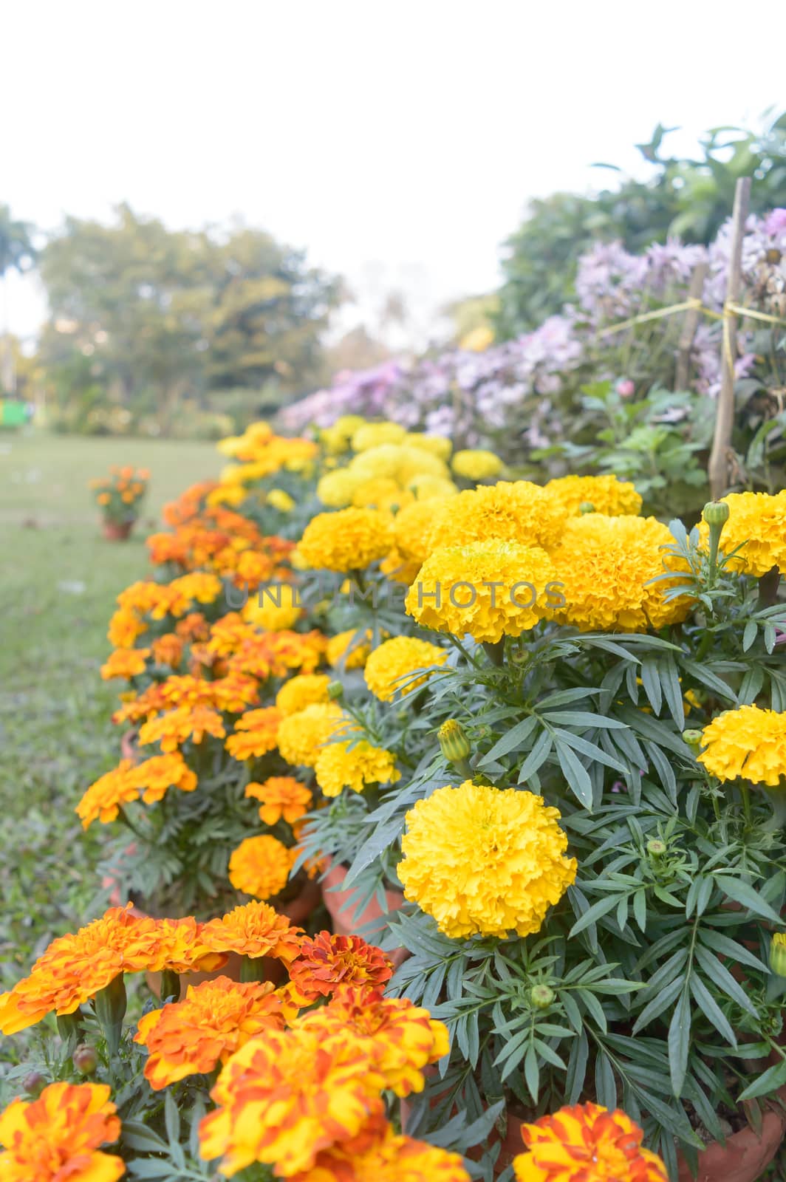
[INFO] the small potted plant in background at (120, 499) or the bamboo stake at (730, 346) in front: The bamboo stake.
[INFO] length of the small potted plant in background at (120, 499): 1.2 ft.
